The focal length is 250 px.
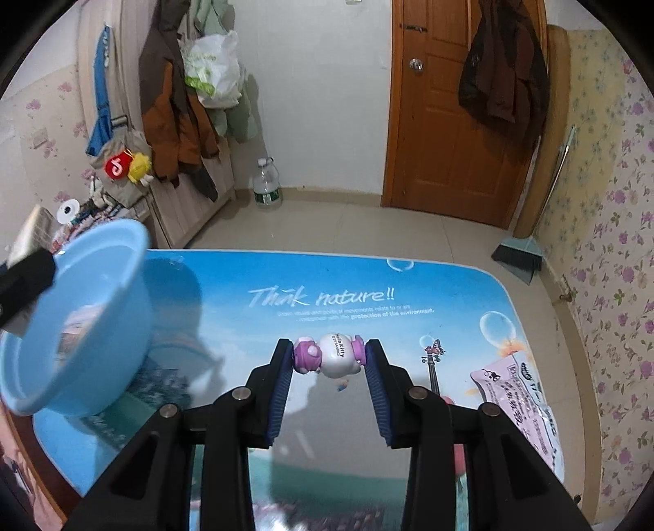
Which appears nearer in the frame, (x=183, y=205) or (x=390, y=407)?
(x=390, y=407)

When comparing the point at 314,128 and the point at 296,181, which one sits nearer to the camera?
the point at 314,128

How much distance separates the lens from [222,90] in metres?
0.73

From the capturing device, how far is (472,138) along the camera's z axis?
105.9 cm

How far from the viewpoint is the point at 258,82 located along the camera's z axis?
3.478 feet

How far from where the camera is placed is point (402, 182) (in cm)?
136.9

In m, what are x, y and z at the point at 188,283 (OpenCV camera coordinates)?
(-0.175, 0.005, 0.278)

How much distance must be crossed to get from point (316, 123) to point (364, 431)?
4.796 feet

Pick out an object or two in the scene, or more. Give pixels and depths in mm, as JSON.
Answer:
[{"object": "pink printed packet", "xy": [519, 400], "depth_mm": 152}, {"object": "small white-and-purple Hello Kitty toy", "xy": [329, 355], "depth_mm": 112}]

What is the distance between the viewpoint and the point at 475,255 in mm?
1187

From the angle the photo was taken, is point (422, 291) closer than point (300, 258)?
Yes

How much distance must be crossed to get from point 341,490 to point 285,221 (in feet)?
4.60

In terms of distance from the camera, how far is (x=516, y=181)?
1138mm

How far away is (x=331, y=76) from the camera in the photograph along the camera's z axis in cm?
100.2

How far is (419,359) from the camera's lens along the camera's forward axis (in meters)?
0.20

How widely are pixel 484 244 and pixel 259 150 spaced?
1.49 metres

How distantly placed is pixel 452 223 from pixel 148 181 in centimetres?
161.9

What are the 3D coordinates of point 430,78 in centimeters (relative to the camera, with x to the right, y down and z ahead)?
(52.9, -104.1, 89.3)
